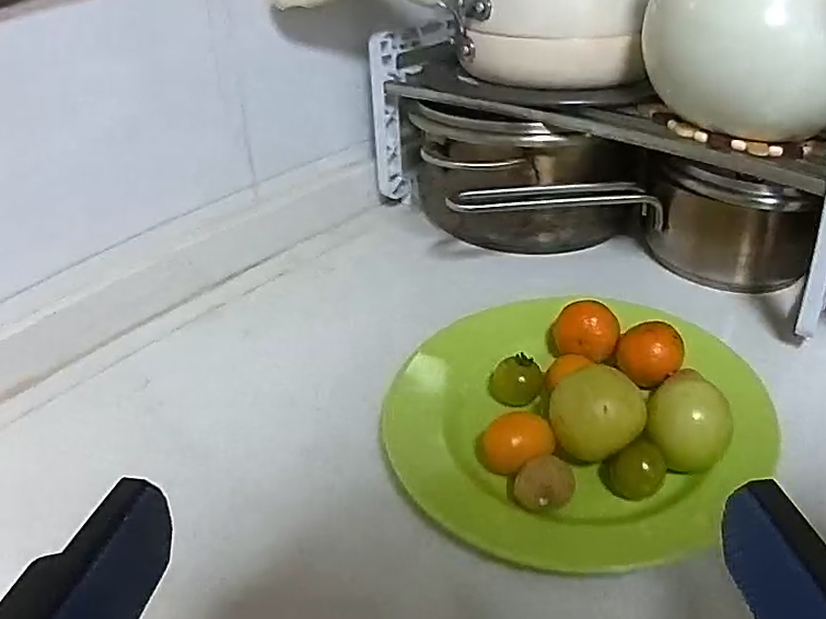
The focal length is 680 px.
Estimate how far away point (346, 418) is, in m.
0.390
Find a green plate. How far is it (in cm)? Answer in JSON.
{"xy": [439, 407], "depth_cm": 37.6}
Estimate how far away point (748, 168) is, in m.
0.390
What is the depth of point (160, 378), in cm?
42.2
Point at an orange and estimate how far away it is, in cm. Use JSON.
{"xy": [518, 436], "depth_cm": 32.7}
